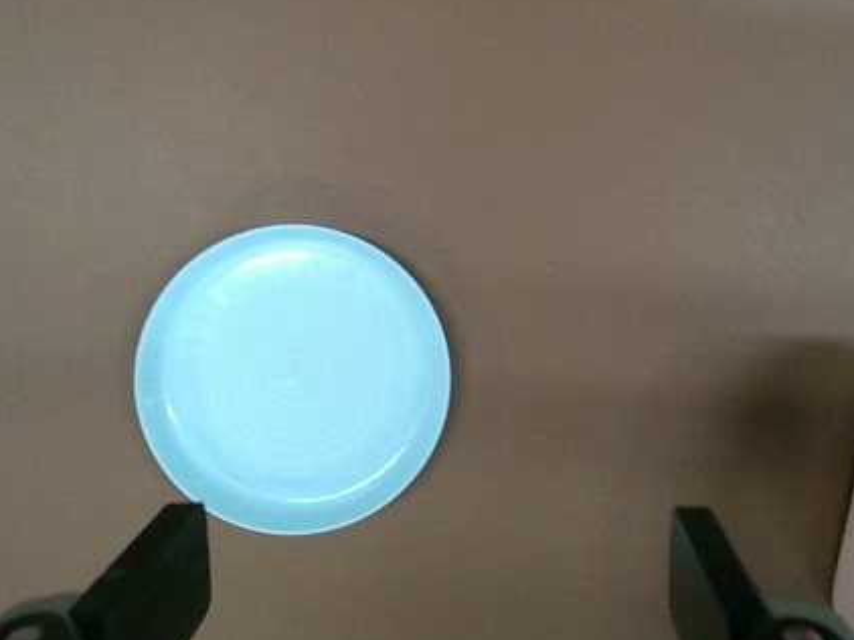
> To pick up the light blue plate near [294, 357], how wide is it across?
18.5 cm.
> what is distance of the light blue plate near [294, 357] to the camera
48.0 cm.
